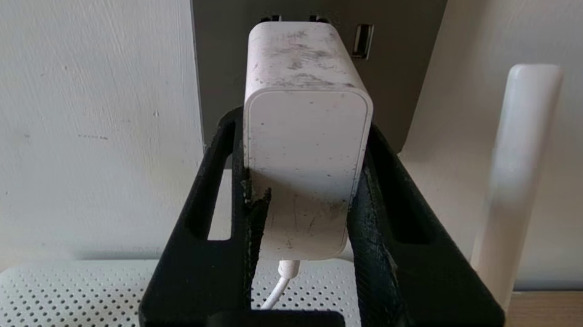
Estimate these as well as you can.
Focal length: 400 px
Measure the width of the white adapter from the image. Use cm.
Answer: About 2.9 cm.
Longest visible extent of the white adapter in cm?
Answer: About 7.1 cm.
